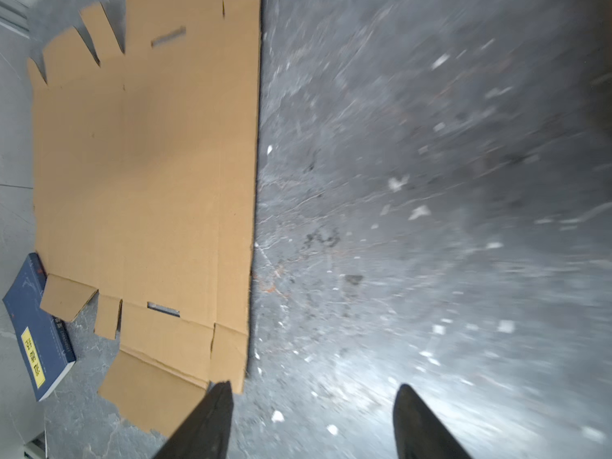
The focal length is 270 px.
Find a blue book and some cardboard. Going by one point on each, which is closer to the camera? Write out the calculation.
Blue book: pixel (40, 329), depth ≈ 42.8 cm
Cardboard: pixel (146, 121), depth ≈ 31.2 cm
Compare the depths: 31.2 < 42.8
Closer to the camera: cardboard
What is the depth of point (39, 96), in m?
0.44
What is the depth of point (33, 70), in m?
0.44
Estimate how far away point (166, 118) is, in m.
0.30
